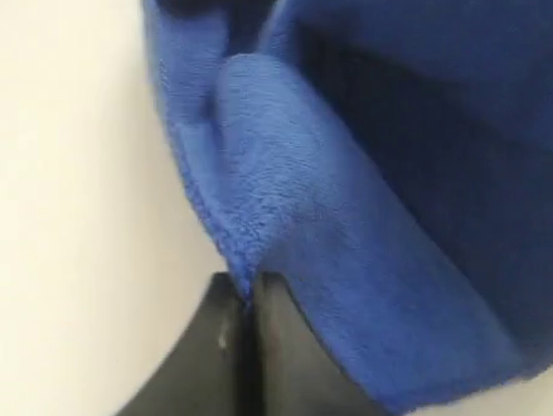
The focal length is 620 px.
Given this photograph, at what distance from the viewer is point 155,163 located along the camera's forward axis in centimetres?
28.6

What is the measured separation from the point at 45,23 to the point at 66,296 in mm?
138

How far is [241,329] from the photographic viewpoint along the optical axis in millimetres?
96

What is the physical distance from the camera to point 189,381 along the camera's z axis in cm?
8.1

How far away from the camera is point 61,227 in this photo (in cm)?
27.5

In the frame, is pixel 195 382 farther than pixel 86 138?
No

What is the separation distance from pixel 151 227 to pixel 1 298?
7.0 centimetres

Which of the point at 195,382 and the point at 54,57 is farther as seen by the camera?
the point at 54,57

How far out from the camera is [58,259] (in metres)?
0.27

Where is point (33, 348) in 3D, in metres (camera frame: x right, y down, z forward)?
(-0.101, 0.058, 0.260)

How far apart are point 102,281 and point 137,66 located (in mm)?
106

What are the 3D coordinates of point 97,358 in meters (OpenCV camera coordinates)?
(-0.074, 0.062, 0.261)

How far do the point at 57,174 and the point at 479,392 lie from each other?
0.664 feet

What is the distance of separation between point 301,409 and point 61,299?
214 mm

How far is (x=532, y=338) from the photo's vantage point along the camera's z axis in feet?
0.85

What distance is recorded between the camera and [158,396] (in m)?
0.08

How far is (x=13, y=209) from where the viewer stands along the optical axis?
27.6 cm

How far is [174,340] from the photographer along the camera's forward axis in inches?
10.40

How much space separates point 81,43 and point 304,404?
0.27m

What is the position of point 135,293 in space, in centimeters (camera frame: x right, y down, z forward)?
(-6.1, 3.7, 26.9)

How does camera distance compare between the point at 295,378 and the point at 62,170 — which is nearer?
the point at 295,378
